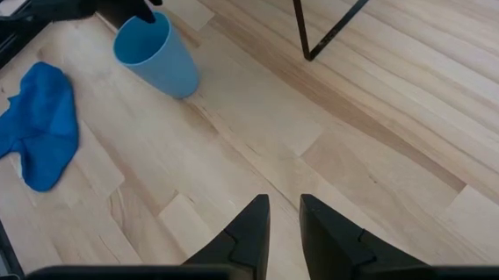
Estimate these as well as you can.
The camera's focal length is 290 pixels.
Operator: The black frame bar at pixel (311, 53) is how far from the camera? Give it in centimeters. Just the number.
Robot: 39.2
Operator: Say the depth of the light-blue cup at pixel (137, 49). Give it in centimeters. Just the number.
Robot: 38.7
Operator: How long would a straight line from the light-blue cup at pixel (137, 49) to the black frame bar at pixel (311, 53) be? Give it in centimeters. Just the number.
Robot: 23.7
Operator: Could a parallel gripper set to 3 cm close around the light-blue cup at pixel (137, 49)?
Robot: no
